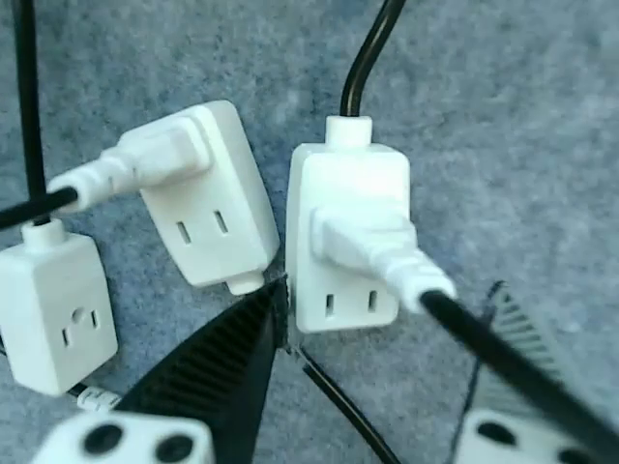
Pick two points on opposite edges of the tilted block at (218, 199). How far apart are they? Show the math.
Real size ≈ 3.1 cm
Edges: (154, 222), (262, 184)
Size in pixels = √((262 - 154)² + (222 - 184)²) = 114 px
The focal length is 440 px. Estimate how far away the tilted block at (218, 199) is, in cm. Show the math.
Distance = focal length × real size / size in pixels = 440 × 3.1 / 114 = 12.0 cm
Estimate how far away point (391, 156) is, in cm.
10.4
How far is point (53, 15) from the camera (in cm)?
12.8
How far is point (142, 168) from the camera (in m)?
0.09
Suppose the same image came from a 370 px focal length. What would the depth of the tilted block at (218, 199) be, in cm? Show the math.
Distance = focal length × real size / size in pixels = 370 × 3.1 / 114 = 10.1 cm
